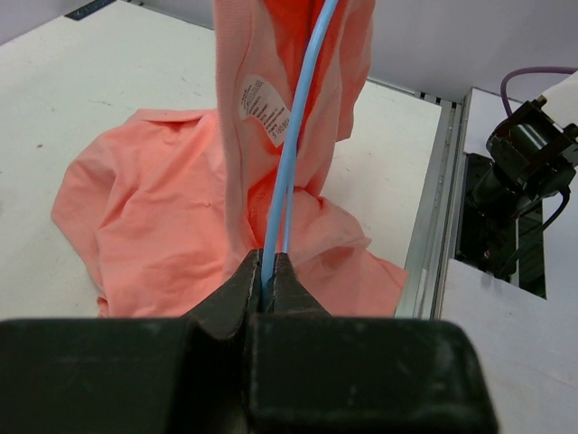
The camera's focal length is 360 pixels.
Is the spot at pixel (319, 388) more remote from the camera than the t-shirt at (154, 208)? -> no
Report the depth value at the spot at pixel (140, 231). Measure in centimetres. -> It's about 37.9cm away.
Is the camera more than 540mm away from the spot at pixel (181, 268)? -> no
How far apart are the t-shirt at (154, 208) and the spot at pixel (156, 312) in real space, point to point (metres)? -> About 0.123m, straight-line.
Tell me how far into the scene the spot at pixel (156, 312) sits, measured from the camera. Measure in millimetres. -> I'd estimate 328mm.
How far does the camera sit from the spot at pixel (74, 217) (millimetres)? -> It's 395mm away.
